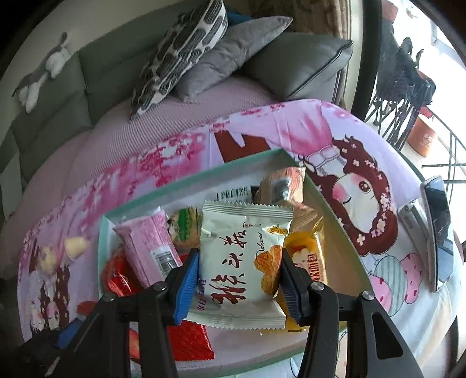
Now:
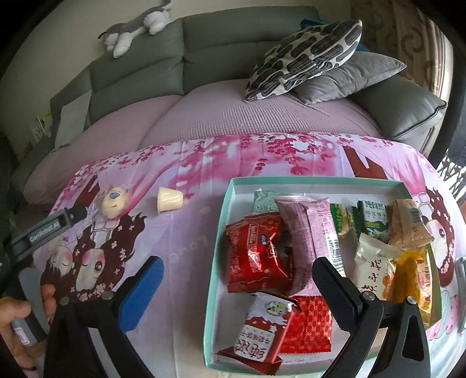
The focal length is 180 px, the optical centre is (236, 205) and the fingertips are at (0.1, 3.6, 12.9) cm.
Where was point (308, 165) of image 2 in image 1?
[173, 171]
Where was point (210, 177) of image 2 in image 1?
[100, 215]
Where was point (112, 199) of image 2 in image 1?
[44, 260]
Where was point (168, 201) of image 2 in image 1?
[75, 248]
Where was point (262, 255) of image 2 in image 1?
[119, 284]
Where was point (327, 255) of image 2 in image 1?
[155, 269]
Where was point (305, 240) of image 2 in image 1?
[134, 261]
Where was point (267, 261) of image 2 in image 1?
[123, 288]
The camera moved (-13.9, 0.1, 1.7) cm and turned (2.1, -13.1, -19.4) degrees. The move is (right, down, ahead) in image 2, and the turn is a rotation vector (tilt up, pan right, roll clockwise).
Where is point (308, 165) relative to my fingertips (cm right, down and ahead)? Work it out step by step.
Same point in image 1: (173, 171)
Lens distortion: too large to triangulate
Depth by eye ≈ 28.2 cm
Right of the camera ≈ 12.3 cm
Down from the camera ≈ -6.7 cm
From the fingertips = (right, down, depth) − fingertips = (12.3, -6.7, 28.2) − (0.1, 3.6, 12.9) = (12.2, -10.3, 15.3) cm
Between the fingers? no
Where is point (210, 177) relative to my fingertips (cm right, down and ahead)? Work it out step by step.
Same point in image 1: (100, 215)
Lens distortion: too large to triangulate
Depth by eye ≈ 29.5 cm
Right of the camera = (x − centre x) × depth ÷ focal length = (210 − 236) × 29.5 ÷ 180 = -4.3 cm
Down from the camera = (y − centre y) × depth ÷ focal length = (177 − 205) × 29.5 ÷ 180 = -4.6 cm
From the fingertips = (right, down, depth) − fingertips = (-4.3, -4.6, 29.5) − (0.1, 3.6, 12.9) = (-4.4, -8.2, 16.6) cm
Between the fingers? no
